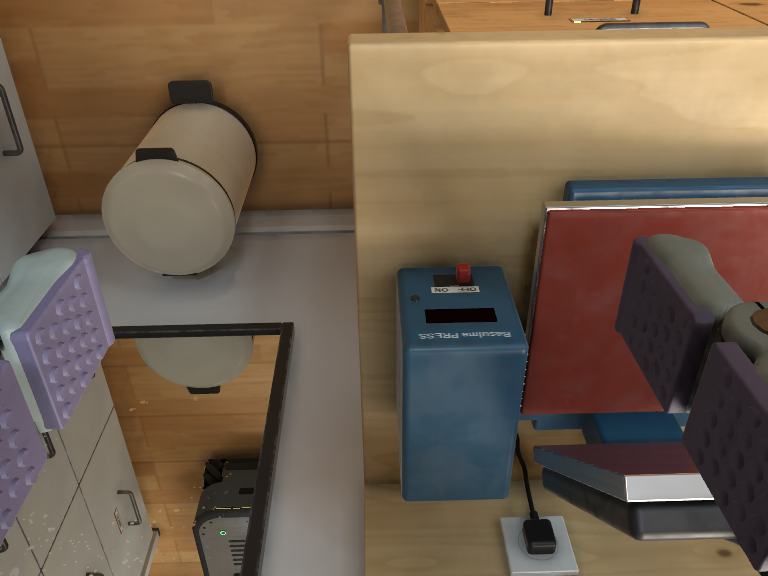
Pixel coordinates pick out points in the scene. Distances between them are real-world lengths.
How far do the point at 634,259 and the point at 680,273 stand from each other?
0.044ft

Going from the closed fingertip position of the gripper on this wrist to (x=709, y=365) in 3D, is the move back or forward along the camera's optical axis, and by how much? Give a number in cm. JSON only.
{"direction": "back", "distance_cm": 3.3}

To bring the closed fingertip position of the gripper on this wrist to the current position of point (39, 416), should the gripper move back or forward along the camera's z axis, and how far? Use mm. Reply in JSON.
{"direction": "back", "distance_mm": 21}

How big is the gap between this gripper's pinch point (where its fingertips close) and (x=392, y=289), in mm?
634

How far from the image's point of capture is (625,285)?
0.452 ft

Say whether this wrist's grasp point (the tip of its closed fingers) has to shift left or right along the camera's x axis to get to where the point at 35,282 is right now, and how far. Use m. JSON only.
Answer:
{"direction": "left", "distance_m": 0.058}

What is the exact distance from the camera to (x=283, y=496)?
3.163 ft

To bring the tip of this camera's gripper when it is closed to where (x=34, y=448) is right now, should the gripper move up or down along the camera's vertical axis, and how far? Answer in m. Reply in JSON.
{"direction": "down", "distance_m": 0.027}

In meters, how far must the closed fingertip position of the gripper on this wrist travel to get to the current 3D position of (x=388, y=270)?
0.620

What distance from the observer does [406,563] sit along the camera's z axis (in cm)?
84.5

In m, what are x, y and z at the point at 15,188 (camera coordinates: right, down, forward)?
(-0.775, -0.209, 1.425)

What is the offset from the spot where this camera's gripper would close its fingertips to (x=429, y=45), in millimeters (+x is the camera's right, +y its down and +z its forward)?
(46, -224, 487)

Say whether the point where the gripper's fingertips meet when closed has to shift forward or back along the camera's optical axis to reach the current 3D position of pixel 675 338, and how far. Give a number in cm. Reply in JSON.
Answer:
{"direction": "back", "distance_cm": 2.3}

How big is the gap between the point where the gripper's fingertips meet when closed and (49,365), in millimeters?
60

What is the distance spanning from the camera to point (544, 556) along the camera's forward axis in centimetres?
84.1

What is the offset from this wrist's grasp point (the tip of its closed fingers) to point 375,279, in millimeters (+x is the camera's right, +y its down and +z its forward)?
(-6, -9, 625)

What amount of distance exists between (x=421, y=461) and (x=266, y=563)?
30.4 centimetres

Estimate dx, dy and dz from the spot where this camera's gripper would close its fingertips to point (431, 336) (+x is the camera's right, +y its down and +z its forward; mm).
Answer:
(49, 46, 505)

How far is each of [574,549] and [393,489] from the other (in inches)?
9.78

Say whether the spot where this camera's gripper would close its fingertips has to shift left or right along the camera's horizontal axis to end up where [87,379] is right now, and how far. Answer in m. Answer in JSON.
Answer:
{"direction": "left", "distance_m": 0.053}
